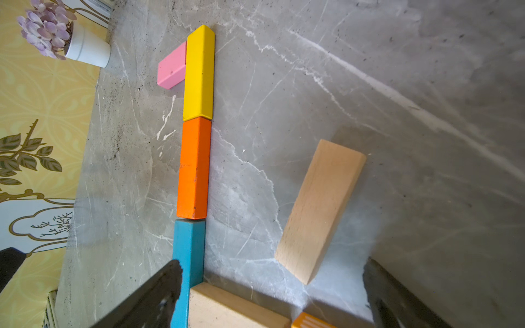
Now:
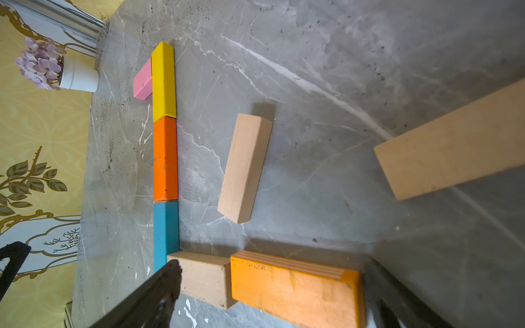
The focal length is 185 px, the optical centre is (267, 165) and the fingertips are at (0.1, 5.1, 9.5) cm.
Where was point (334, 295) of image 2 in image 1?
out of view
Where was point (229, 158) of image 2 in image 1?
[300, 196]
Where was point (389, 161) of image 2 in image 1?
out of view
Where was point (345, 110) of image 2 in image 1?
[502, 170]
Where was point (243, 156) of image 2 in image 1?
[325, 199]
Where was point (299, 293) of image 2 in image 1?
out of view
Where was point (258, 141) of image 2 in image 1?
[352, 183]
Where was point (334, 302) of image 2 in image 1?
out of view
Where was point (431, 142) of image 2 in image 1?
out of view
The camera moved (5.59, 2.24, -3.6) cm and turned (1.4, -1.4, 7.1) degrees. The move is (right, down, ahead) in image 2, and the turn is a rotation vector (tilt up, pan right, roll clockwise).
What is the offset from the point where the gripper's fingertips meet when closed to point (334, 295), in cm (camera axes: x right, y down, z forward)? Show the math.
In image 1: out of view, so can't triangulate
Estimated depth ~ 9.4 cm
Right of the camera ~ 3.4 cm
Down from the camera ~ 6.2 cm
Offset = (right, down, depth) - fingertips = (3.4, 6.2, 9.4) - (0.1, 5.1, 9.5) = (3.3, 1.1, -0.1) cm
If I closed now, would that point be between the fingertips? maybe
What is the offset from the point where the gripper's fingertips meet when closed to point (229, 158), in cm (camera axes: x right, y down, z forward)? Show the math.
In image 1: (300, 196)
Lens distortion: small
Without the rotation = (300, 196) rotated by (-1.4, 1.4, -7.1) degrees = (309, 196)
Parallax in x = 309 - 229 = 80 px
Pixels from centre = 309 - 267 = 42 px
Depth = (focal length * move right - pixels from centre * move ahead) / parallax = (185 * 5.59 - 42 * (-3.6)) / 80 = (1034.15 - (-151.2)) / 80 = 1185.35 / 80 = 14.8 cm
Right of the camera = (x - centre x) * depth / focal length = (229 - 267) * 14.8 / 185 = -3.0 cm
Down from the camera = (y - centre y) * depth / focal length = (158 - 165) * 14.8 / 185 = -0.6 cm
Offset = (right, down, depth) - fingertips = (-3.0, -0.6, 14.8) - (0.1, 5.1, 9.5) = (-3.1, -5.7, 5.3) cm
If I closed now, would that point be between the fingertips? no
